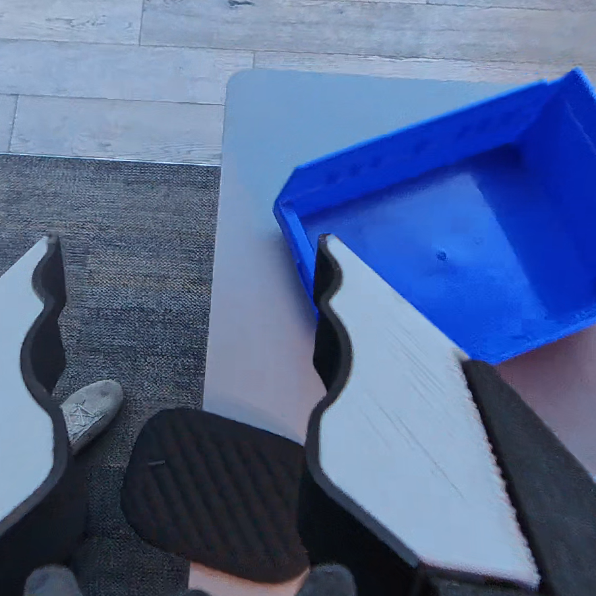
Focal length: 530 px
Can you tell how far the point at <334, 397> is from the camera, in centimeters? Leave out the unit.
8.8
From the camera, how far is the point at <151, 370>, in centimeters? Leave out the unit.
116.4
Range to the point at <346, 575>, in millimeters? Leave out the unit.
63
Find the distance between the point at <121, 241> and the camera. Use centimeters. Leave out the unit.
121.5
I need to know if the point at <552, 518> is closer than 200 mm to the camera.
yes
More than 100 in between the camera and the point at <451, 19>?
no
